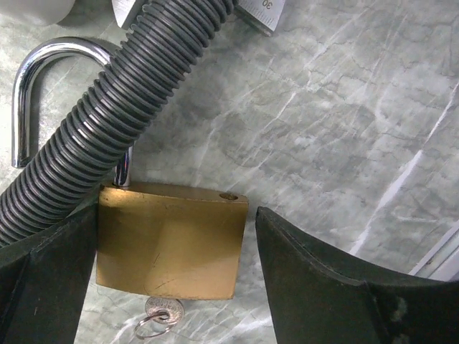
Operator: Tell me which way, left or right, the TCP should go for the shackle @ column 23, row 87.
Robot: left
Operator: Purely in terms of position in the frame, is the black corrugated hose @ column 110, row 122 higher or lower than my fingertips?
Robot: higher
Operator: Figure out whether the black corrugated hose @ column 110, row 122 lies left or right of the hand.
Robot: left
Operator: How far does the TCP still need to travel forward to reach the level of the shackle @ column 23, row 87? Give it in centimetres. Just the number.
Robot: 3.2
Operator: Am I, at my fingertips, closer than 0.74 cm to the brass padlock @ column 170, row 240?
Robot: nope
